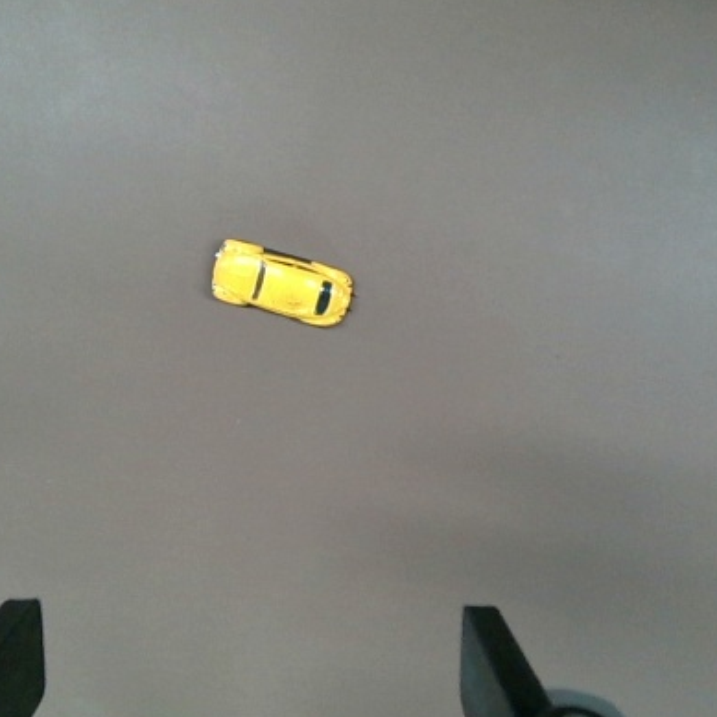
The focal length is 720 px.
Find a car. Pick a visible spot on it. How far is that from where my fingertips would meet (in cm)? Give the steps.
Where the fingertips would meet: pixel (258, 620), depth ≈ 16.4 cm
Car: pixel (282, 282), depth ≈ 52.7 cm
Ahead = object depth - fingertip depth = 52.7 - 16.4 = 36.3 cm
Right of the fingertips ≈ -0.6 cm
Down from the fingertips ≈ -11.7 cm
Distance = √(ahead² + right² + down²) = √(36.3² + (-0.6)² + (-11.7)²) = 38.1 cm
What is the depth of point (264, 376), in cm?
57.8
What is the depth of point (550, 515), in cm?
58.9
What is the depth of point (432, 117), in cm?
53.6
